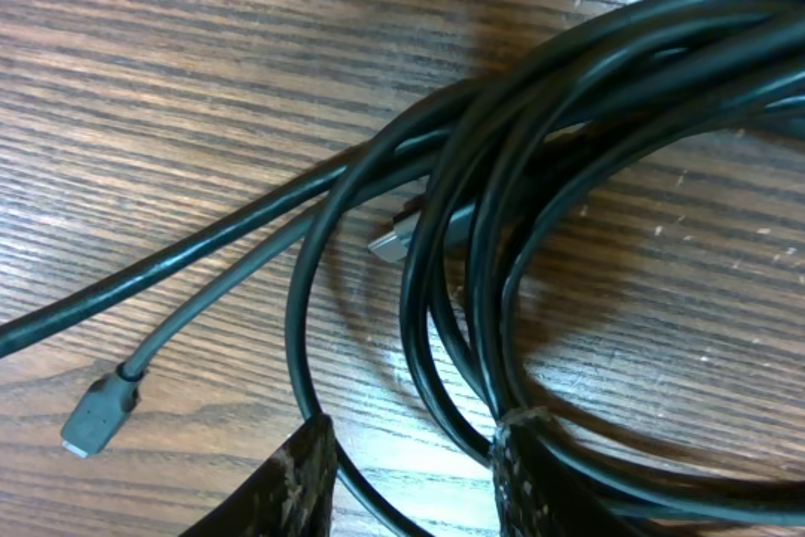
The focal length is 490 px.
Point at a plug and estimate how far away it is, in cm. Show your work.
Position in the image: (109, 402)
Opposite edges: (83, 399), (121, 425)
Apparent size = √((121 − 83)² + (425 − 399)²) = 46 px
Real size ≈ 1.3 cm
Distance from the camera = focal length × real size / apparent size = 490 × 1.3 / 46 = 13.8 cm
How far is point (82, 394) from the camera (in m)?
0.141
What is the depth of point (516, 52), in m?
0.083
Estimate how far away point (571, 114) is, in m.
0.077
